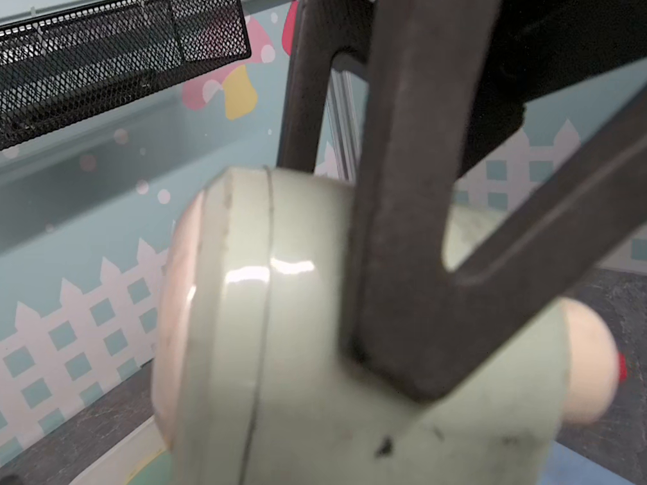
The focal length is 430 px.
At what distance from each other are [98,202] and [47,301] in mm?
145

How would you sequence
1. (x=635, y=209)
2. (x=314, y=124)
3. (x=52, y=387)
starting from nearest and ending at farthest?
(x=635, y=209) → (x=314, y=124) → (x=52, y=387)

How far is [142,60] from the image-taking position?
44.2 centimetres

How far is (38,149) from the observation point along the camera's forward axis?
19.25 inches

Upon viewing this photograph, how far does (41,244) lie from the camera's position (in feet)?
1.641

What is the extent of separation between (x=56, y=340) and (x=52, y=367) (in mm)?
36

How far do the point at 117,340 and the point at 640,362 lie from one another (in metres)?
0.611

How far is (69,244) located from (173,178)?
0.184 metres

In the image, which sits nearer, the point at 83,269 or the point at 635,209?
the point at 635,209

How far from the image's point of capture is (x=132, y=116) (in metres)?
0.582

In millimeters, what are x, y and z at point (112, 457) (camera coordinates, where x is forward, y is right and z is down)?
(366, -198, 189)

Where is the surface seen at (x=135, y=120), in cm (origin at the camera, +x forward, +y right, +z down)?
(58.4, -27.2, -16.6)

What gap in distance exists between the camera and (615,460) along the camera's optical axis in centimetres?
39.0

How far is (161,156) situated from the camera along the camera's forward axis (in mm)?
622

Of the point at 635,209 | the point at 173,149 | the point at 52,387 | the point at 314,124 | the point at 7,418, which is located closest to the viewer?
the point at 635,209

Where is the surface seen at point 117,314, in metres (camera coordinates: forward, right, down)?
(0.588, -0.307, 0.100)

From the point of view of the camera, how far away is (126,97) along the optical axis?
41.8 centimetres

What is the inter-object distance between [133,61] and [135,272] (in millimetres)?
294

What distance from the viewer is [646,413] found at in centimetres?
42.6

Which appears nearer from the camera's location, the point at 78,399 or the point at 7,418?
the point at 7,418

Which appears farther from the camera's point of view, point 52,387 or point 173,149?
point 173,149

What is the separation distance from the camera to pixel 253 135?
751 millimetres

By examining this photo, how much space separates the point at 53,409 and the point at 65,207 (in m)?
0.265
